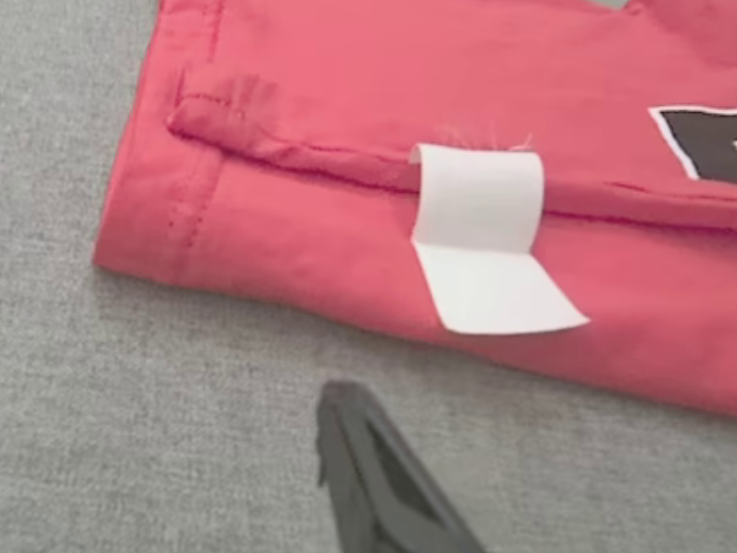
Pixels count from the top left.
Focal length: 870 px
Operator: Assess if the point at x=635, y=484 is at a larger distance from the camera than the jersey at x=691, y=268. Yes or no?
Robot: No
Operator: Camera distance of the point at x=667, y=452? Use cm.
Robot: 17.3 centimetres
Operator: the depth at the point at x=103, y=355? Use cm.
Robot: 15.0 centimetres
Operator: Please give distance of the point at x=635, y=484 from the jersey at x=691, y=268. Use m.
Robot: 0.060 metres
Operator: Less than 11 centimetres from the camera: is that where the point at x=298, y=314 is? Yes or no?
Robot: No
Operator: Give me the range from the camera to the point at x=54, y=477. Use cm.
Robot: 12.9 centimetres
